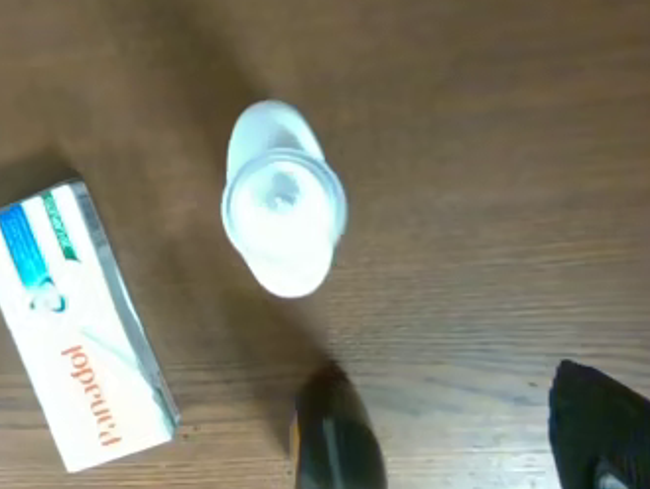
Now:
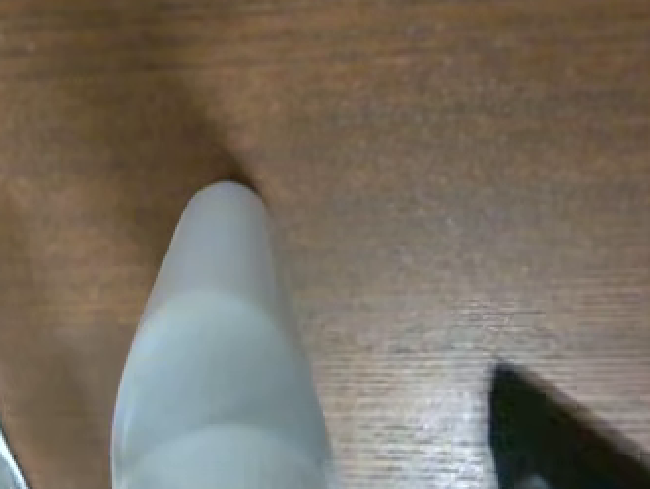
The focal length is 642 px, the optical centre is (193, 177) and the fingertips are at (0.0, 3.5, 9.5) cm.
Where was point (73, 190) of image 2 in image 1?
[173, 135]
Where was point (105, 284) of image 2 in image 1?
[195, 191]
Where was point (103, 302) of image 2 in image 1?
[194, 203]
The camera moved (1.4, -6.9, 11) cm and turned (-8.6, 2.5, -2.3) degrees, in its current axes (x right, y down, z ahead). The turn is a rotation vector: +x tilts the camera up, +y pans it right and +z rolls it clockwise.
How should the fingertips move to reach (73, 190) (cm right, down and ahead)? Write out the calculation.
Same point in image 1: (173, 135)
Lens distortion: small
Corrected for the turn = (173, 135) rotated by (8.6, -2.5, 2.3) degrees = (148, 35)
Parallax in y = 35 - 190 = -155 px
Pixels from centre = 35 - 177 = -142 px
Depth = (focal length * move down - pixels from centre * move ahead) / parallax = (642 * (-6.9) - (-142) * 11) / (-155) = (-4429.8 - (-1562)) / (-155) = -2867.8 / (-155) = 18.5 cm
Right of the camera = (x - centre x) * depth / focal length = (73 - 193) * 18.5 / 642 = -3.5 cm
Down from the camera = (y - centre y) * depth / focal length = (190 - 177) * 18.5 / 642 = 0.4 cm
From the fingertips = (right, down, depth) - fingertips = (-3.5, 0.4, 18.5) - (0.0, 3.5, 9.5) = (-3.5, -3.1, 9.0) cm
If I closed now, would that point be between the fingertips? no
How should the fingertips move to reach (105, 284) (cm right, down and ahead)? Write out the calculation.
Same point in image 1: (195, 191)
Lens distortion: small
Corrected for the turn = (195, 191) rotated by (8.6, -2.5, 2.3) degrees = (168, 94)
Parallax in y = 94 - 284 = -190 px
Pixels from centre = 94 - 177 = -83 px
Depth = (focal length * move down - pixels from centre * move ahead) / parallax = (642 * (-6.9) - (-83) * 11) / (-190) = (-4429.8 - (-913)) / (-190) = -3516.8 / (-190) = 18.5 cm
Right of the camera = (x - centre x) * depth / focal length = (105 - 193) * 18.5 / 642 = -2.5 cm
Down from the camera = (y - centre y) * depth / focal length = (284 - 177) * 18.5 / 642 = 3.1 cm
From the fingertips = (right, down, depth) - fingertips = (-2.5, 3.1, 18.5) - (0.0, 3.5, 9.5) = (-2.5, -0.4, 9.0) cm
If I closed now, would that point be between the fingertips? no
